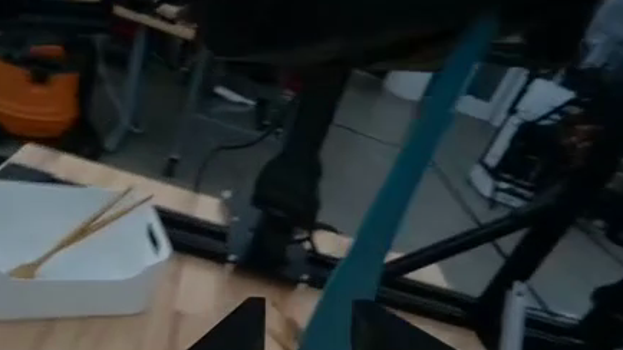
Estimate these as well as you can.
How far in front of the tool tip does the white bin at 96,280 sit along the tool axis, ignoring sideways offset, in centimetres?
Roughly 32.2 centimetres ahead of the tips.

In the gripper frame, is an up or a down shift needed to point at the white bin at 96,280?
It's down.

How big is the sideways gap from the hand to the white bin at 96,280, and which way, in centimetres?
Just about 18.7 centimetres left.

